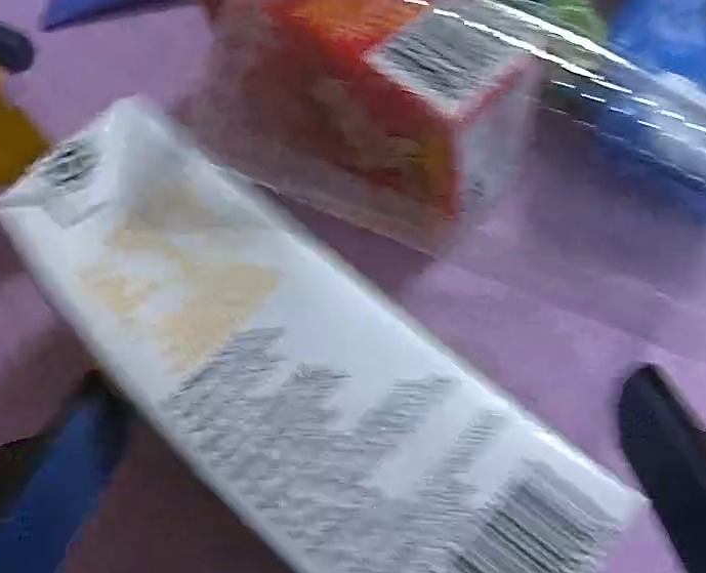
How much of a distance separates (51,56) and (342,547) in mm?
197

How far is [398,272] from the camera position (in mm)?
151

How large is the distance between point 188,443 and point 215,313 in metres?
0.021

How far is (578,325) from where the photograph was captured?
14.1 centimetres

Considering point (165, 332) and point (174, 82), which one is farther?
point (174, 82)

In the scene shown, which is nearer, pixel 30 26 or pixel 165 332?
pixel 165 332

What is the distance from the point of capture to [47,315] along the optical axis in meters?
0.158

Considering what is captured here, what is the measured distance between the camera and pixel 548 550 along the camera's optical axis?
8.3cm

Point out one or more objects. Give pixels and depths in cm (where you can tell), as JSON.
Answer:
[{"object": "white carton", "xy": [320, 415], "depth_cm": 9.3}, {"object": "blue bag", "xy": [688, 68], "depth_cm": 14.4}, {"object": "red box", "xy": [380, 68]}, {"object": "clear plastic container", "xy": [461, 108]}]

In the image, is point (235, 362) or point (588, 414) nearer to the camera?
point (235, 362)

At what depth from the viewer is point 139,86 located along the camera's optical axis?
0.621 feet

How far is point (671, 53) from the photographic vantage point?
0.477ft

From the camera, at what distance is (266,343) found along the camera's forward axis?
98 mm

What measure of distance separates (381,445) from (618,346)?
74 mm

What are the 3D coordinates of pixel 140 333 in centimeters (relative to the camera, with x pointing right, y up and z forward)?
(-3.4, -0.8, 9.9)

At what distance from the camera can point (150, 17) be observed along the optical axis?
202 mm

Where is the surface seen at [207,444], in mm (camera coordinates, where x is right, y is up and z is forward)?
(-22, -24, 92)
